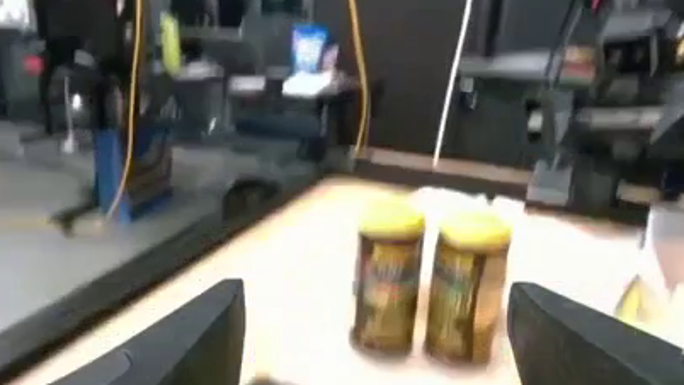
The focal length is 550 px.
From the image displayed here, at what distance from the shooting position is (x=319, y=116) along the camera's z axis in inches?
97.50

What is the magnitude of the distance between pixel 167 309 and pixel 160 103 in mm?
2716

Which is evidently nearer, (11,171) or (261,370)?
(261,370)

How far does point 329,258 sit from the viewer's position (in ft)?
1.847

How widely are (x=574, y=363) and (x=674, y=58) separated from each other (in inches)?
19.95

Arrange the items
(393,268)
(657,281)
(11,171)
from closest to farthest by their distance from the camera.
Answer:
1. (393,268)
2. (657,281)
3. (11,171)

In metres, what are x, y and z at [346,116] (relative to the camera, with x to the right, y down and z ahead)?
(0.015, -0.354, 2.612)

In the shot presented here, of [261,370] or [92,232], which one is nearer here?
[261,370]

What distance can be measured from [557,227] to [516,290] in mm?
565

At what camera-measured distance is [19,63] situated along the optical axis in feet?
13.414

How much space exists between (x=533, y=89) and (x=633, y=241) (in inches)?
22.81

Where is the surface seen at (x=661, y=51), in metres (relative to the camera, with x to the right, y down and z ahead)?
(0.274, -0.121, 0.490)

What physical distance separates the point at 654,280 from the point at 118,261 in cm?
235.6

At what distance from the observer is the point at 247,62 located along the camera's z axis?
8.563 ft

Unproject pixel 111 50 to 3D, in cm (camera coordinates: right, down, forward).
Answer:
(-99.3, -61.0, 233.5)

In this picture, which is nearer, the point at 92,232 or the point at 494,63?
the point at 494,63

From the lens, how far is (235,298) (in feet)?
0.304

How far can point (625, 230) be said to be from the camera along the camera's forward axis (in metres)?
0.672

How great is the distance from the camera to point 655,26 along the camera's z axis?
1.580ft

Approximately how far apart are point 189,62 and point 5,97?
2.326 metres

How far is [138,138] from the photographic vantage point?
2891mm

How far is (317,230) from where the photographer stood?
62.7 centimetres

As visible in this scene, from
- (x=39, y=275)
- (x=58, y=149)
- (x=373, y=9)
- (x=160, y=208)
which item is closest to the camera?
(x=39, y=275)
